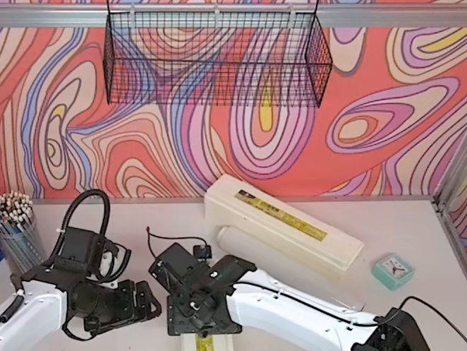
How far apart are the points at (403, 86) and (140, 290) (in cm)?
68.1
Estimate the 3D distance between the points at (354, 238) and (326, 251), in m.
0.07
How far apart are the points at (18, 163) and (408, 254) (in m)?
0.89
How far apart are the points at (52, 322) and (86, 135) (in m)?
0.60
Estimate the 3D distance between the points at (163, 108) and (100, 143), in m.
0.17
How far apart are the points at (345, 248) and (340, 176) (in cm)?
25.4
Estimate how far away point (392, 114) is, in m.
1.10
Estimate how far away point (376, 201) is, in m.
1.26
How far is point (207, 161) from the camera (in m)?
1.19
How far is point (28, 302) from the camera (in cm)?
60.6
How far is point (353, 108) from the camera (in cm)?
108.9
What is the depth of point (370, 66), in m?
1.02
